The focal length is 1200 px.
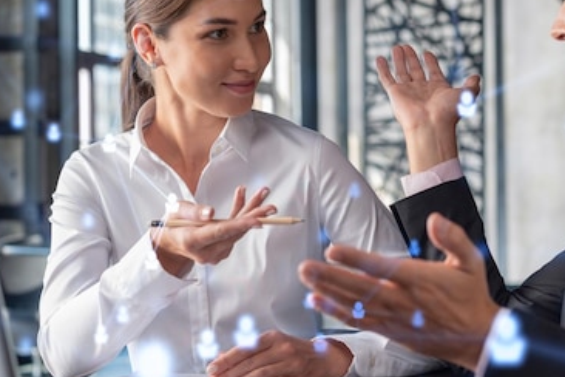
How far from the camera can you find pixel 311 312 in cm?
204

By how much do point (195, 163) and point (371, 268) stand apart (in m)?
1.17

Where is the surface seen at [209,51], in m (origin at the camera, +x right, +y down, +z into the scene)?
(-0.13, -0.23, 2.05)

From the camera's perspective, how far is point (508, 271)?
11168mm

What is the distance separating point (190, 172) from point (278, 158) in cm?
16

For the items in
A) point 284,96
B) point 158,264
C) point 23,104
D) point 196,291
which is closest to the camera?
point 158,264

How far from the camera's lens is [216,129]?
215 centimetres

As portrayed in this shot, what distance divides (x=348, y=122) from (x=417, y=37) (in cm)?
104

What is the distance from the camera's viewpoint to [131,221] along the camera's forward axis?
6.75 feet

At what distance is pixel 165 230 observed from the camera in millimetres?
1574

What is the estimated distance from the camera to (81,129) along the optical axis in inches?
275

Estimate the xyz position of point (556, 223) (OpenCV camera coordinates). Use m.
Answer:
(2.50, 0.32, 10.89)

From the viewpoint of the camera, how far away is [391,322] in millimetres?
1038

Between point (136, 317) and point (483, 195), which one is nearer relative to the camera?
point (136, 317)

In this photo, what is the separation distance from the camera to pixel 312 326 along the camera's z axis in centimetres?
206

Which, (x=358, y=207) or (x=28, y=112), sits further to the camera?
(x=28, y=112)

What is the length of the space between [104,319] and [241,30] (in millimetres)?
579

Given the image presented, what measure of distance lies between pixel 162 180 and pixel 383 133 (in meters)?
9.34

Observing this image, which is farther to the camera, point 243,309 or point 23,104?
point 23,104

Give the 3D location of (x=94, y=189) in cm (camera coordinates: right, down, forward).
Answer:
(-32, 0, 205)

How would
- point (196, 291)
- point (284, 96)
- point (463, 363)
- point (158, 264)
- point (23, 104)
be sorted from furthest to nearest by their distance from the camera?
point (284, 96)
point (23, 104)
point (196, 291)
point (158, 264)
point (463, 363)

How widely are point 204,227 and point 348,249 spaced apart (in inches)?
19.8

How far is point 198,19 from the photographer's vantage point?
6.80ft
